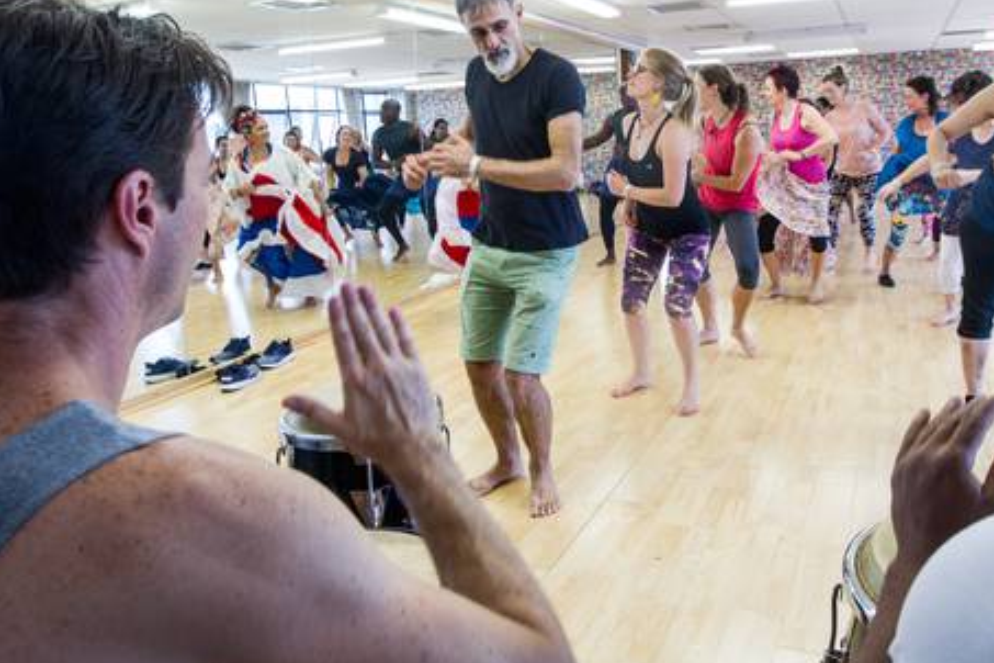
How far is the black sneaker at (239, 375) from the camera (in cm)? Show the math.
Opposite edges: (217, 384), (260, 365)
Actual span across the line of sight ≈ 23.9 cm
Span in the image = √((260 − 217)² + (384 − 365)²) = 47 px
Focal length ≈ 850 px
Depth = focal length × actual span / span in the image = 850 × 23.9 / 47 = 432.2 cm
